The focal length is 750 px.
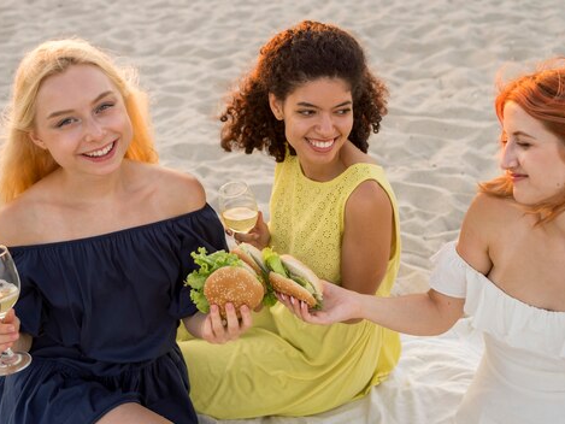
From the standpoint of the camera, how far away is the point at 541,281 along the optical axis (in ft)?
9.45

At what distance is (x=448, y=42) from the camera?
25.9 ft

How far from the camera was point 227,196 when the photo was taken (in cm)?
328

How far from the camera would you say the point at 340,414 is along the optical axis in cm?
367

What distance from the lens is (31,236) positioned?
10.4 feet

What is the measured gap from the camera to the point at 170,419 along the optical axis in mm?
3337

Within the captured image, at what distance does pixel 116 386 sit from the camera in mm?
3277

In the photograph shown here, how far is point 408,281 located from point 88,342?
2.33 m

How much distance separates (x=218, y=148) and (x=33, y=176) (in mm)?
3056

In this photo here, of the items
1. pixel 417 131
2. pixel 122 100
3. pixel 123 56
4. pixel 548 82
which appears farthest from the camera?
pixel 123 56

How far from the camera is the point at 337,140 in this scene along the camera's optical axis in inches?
134

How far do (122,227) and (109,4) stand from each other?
6.94 m

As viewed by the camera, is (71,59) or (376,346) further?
(376,346)

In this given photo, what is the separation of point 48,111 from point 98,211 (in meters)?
0.48

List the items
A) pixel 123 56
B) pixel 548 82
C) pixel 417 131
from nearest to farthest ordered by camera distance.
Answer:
pixel 548 82 < pixel 417 131 < pixel 123 56

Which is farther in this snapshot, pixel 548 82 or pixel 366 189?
pixel 366 189

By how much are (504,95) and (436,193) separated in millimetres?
2811

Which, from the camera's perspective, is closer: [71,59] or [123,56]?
[71,59]

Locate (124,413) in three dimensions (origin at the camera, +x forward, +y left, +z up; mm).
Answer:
(3065, 642, -822)

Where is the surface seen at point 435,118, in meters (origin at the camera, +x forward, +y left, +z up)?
(6.60, -1.36, 0.83)

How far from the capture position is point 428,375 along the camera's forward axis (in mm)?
3928

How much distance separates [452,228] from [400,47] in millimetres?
3239

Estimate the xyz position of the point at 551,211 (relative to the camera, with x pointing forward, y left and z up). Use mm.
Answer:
(2784, -1010, 2)
